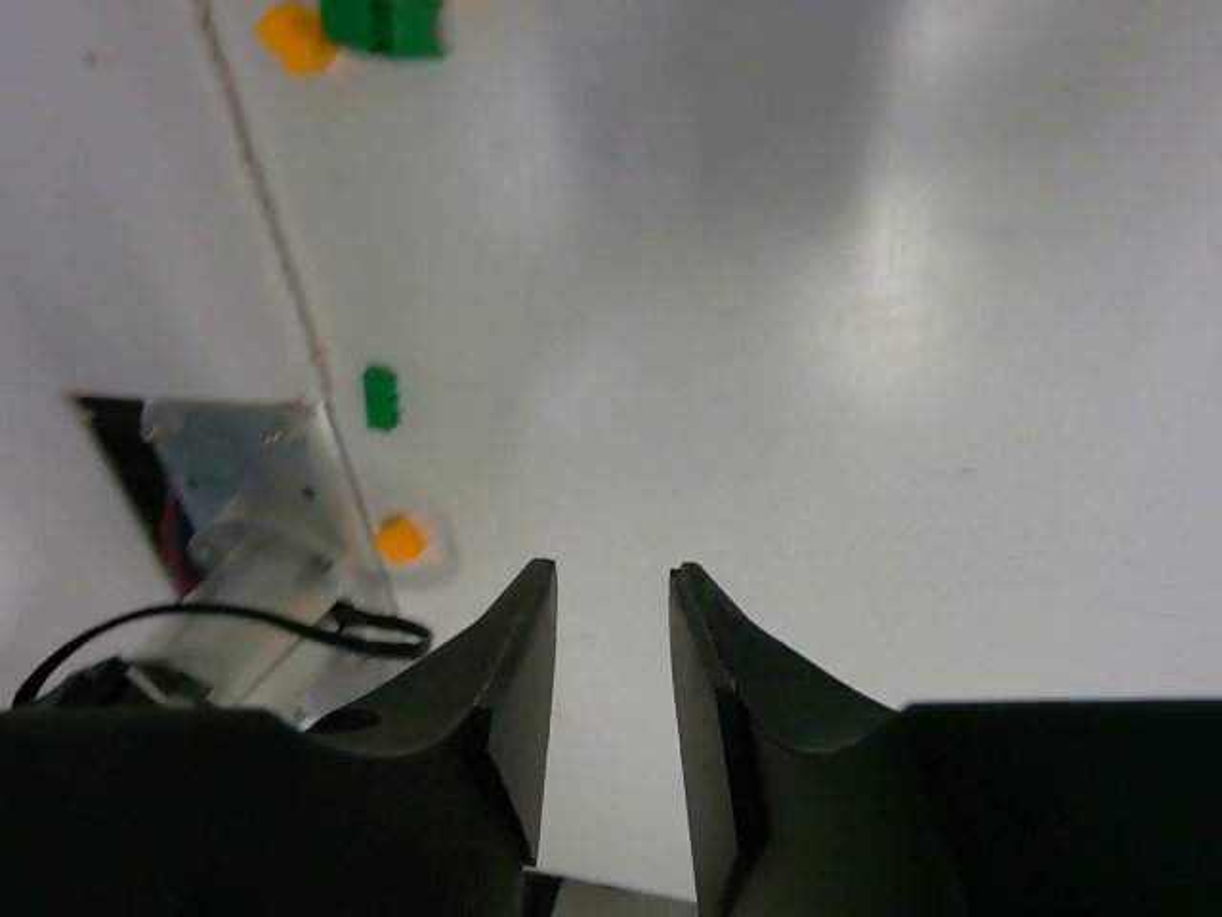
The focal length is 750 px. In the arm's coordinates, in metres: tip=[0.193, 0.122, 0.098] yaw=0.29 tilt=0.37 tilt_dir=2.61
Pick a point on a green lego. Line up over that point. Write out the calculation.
Green lego: at (401, 29)
Spot straight below the gripper: (704, 338)
Gap right in the picture ≈ -0.084 m
Gap up in the picture ≈ 0.088 m
Picture right, in the arm's axes = (cos(yaw), sin(yaw)) = (cos(0.29), sin(0.29)) = (0.958, 0.286)
Picture up, in the arm's axes = (-sin(yaw), cos(yaw)) = (-0.286, 0.958)
Move = gap right * picture right + gap up * picture up = -0.084 * (0.958, 0.286) + 0.088 * (-0.286, 0.958) = (-0.106, 0.060) m
Target = tip + move = (0.193, 0.122) + (-0.106, 0.060) = (0.087, 0.182) m
Length of the move = sqrt((-0.106)^2 + 0.060^2) = 0.122 m
Lined up already (within 0.02 m)? 0.122 >= 0.02, so no
